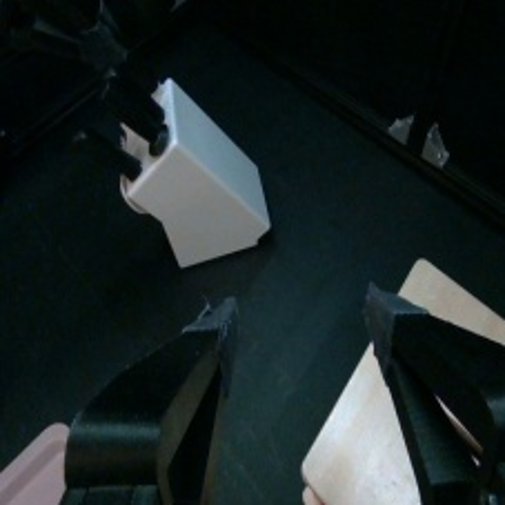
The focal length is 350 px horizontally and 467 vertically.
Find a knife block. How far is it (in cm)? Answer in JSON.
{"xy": [208, 199], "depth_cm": 29.9}
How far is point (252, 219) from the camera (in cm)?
33.0
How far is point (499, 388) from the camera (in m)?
0.075
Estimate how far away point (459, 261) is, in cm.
34.6
